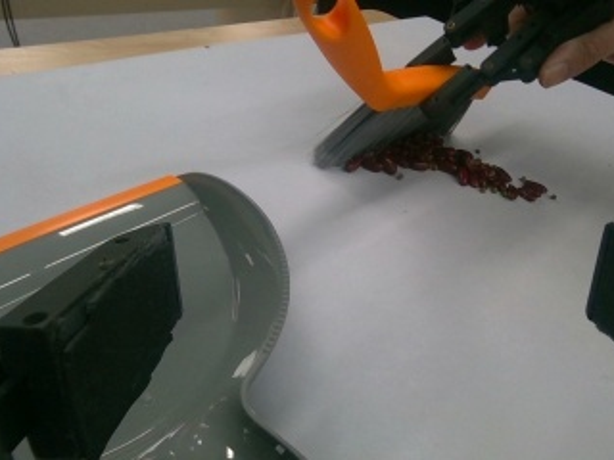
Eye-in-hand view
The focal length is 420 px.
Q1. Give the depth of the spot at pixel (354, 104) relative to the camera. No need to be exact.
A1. roughly 38 cm

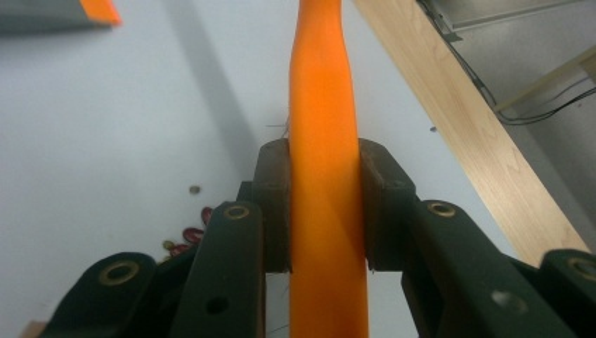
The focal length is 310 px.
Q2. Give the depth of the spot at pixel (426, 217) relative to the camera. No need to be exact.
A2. roughly 7 cm

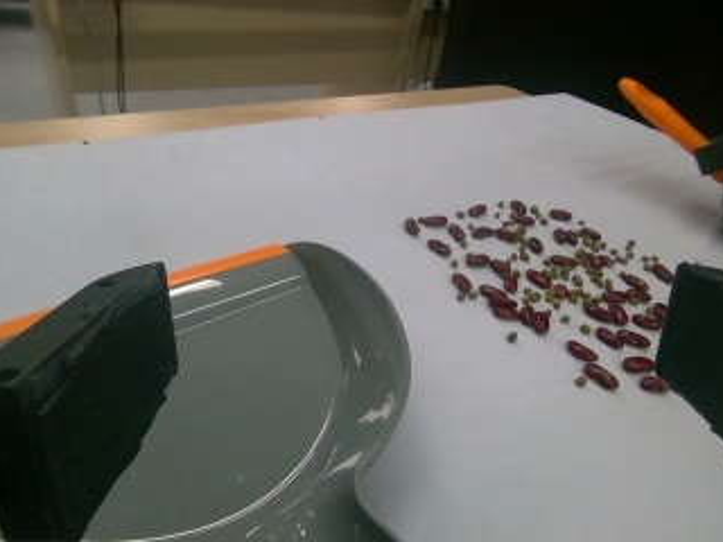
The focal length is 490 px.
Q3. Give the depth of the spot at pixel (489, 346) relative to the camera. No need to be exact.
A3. roughly 24 cm

